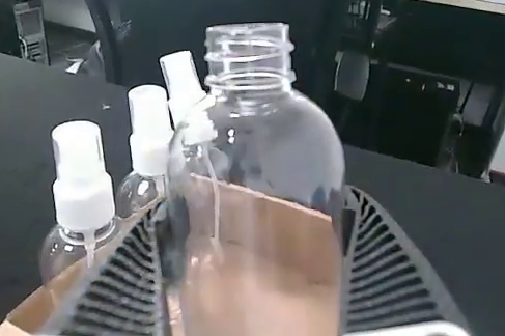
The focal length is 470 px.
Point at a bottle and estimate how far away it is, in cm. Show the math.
Pixel: (83, 232)
Endpoints: (55, 210), (116, 217)
Size in the image = sqrt((116 - 55)**2 + (217 - 210)**2) = 61 px
Real size ~ 2.6 cm
Distance from the camera = focal length * real size / size in the image = 470 * 2.6 / 61 = 20.0 cm
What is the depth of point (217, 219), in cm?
11.0
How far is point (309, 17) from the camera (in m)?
0.799
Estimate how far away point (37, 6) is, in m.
1.897
